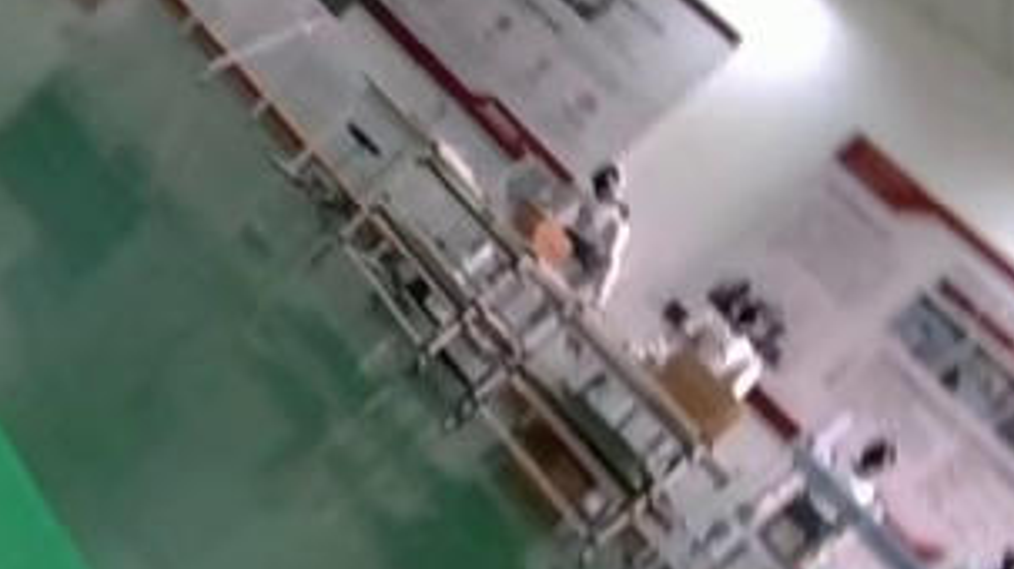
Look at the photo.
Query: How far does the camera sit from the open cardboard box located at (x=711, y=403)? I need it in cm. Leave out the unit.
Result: 492.8
